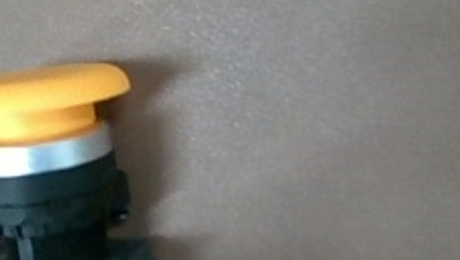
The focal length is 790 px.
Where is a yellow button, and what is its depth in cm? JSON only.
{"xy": [31, 105], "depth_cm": 15.2}
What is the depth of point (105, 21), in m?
0.178
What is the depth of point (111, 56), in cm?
17.8
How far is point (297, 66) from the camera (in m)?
0.164
